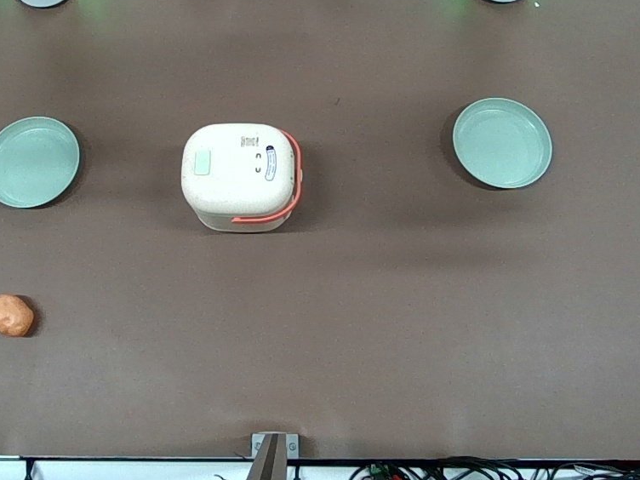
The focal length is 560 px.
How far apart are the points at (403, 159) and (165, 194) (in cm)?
49.0
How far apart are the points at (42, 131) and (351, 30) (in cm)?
70.4
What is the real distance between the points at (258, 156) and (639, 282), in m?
0.757
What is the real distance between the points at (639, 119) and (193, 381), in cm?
104.1
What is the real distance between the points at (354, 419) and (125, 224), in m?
0.559
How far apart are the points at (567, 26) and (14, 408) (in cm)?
135.9
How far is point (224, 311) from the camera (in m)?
1.045
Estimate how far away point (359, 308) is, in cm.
104.0
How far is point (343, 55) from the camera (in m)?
1.236
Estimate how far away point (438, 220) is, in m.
1.094
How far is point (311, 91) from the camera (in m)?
1.204
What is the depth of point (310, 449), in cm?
94.7
